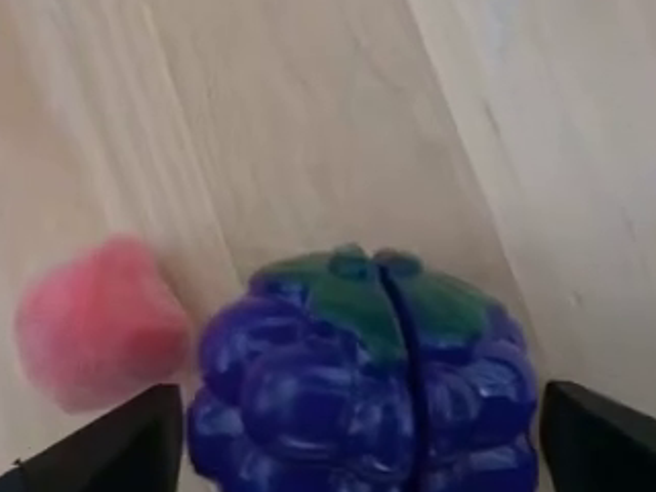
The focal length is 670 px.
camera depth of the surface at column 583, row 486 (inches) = 3.6
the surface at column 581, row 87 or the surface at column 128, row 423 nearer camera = surface at column 128, row 423
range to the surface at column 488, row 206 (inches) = 4.7
